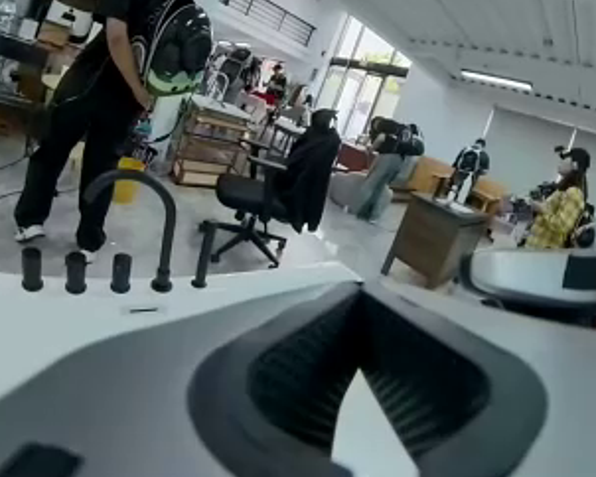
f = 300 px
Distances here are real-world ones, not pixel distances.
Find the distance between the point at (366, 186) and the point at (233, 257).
~1.64 meters.
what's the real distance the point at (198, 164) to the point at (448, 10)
~2.60 meters.
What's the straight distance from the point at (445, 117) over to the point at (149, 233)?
~3.65 meters.
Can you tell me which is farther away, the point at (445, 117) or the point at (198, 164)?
The point at (445, 117).
